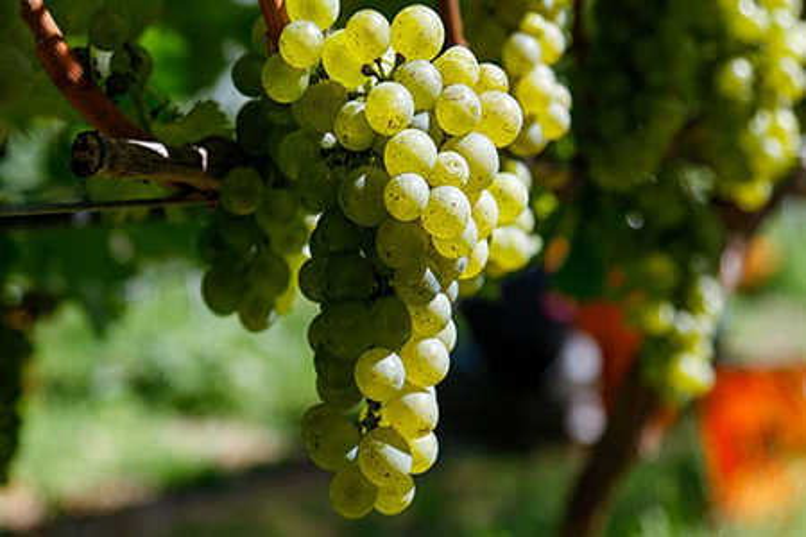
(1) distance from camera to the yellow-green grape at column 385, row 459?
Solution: Around 40.1 centimeters.
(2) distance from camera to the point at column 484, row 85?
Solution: Around 42.8 centimeters.
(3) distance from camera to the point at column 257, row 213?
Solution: Around 46.5 centimeters.
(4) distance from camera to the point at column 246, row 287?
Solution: Around 48.8 centimeters.
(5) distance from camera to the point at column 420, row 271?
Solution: Around 40.4 centimeters.
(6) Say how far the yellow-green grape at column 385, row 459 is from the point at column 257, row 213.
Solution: My estimate is 9.7 centimeters.
